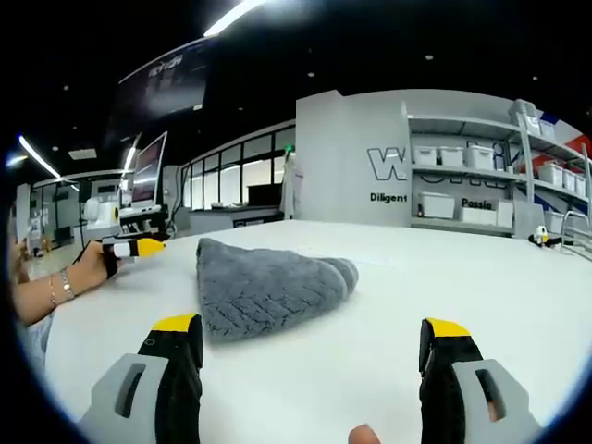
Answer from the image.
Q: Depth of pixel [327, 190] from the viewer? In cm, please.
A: It's roughly 281.6 centimetres from the lens.
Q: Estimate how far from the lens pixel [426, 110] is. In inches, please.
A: Depth: 77.6 inches.
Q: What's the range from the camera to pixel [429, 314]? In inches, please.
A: 7.4 inches.
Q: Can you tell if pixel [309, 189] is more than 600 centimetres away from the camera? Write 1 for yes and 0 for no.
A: 0
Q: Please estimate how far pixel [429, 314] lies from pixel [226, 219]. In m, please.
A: I'd say 2.430 metres.
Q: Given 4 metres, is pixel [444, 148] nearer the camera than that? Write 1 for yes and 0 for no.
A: 1
